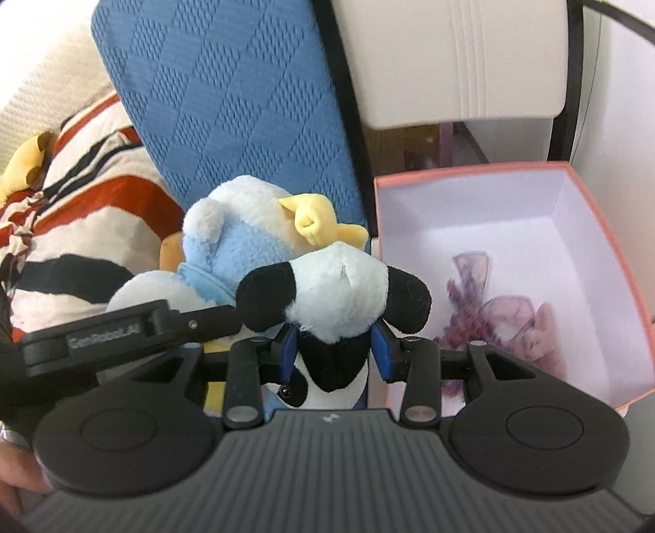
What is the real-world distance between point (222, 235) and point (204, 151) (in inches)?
13.16

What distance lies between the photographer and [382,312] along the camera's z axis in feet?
0.402

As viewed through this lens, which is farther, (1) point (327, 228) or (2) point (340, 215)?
(2) point (340, 215)

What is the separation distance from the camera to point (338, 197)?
0.468m

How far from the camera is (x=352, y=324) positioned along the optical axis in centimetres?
11.8

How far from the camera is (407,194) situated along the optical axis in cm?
39.1

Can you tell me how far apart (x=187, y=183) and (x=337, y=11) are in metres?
0.374

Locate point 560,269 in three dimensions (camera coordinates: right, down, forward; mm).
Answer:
(329, 16, 352)

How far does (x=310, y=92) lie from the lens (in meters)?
0.339

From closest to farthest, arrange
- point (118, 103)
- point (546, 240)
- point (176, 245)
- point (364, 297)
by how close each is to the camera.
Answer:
point (364, 297)
point (546, 240)
point (176, 245)
point (118, 103)

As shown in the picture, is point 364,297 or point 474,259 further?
point 474,259

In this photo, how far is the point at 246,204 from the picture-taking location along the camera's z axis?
0.171 metres

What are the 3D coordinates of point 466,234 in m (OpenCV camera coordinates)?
(0.201, -0.037, 0.428)

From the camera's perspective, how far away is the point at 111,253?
0.418 meters

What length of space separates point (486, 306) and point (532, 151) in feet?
1.483

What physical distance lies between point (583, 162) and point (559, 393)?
21.80 inches

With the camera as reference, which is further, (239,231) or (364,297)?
(239,231)

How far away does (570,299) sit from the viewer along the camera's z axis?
0.324 m

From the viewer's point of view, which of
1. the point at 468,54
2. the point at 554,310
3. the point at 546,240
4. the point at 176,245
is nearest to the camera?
the point at 468,54

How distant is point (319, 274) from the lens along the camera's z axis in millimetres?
115

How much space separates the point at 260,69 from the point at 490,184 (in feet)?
1.107

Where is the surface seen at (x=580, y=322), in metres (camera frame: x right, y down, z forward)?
(0.331, 0.085, 0.302)

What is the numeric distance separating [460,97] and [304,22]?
7.86 inches
